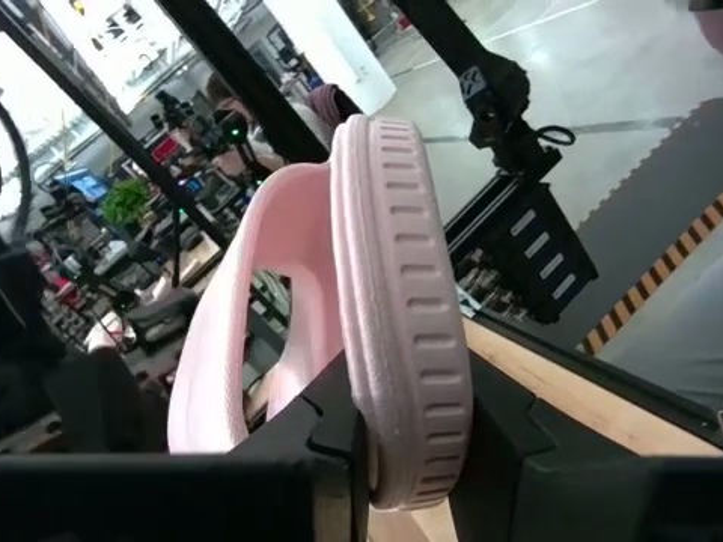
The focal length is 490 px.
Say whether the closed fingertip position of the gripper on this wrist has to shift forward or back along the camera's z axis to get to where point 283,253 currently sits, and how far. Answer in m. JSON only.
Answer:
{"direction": "forward", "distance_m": 0.040}

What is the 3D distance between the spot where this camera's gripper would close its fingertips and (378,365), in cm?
3.8

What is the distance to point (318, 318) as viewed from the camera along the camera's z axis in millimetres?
149

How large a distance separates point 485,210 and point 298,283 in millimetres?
587

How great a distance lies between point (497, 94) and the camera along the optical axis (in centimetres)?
63.0

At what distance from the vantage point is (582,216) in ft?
6.775

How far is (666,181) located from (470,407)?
7.242ft

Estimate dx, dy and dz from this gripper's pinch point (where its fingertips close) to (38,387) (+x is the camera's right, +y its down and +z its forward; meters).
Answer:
(-0.132, 0.024, 0.072)

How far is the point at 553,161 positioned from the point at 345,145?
67.7 cm

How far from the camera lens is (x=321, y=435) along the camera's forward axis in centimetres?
6.3

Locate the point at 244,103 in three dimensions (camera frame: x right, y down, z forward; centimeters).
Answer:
(-12.6, -18.1, 52.8)

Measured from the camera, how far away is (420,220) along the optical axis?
0.277 ft

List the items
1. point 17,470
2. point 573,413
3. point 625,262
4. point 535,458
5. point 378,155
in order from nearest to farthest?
point 17,470 < point 535,458 < point 378,155 < point 573,413 < point 625,262

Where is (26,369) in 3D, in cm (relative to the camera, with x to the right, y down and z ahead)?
(-12.5, 3.7, 18.2)

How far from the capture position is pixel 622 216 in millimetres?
1889

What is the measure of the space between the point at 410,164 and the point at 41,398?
17.2 centimetres

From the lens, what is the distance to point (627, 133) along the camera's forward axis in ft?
7.630

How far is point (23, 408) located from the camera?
0.180 metres

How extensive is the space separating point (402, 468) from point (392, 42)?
6.380 meters

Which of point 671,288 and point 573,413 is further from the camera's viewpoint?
point 671,288

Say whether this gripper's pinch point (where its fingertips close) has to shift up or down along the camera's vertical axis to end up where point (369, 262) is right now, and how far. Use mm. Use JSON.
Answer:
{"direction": "up", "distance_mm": 21}

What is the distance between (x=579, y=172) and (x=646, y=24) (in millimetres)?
1561

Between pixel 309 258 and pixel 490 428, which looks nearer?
pixel 490 428

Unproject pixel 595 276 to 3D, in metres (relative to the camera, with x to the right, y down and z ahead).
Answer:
(0.360, 0.008, 0.743)

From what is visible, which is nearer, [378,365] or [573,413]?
[378,365]

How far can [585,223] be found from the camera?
2003 mm

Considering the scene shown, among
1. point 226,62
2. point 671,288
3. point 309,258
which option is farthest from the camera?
point 671,288
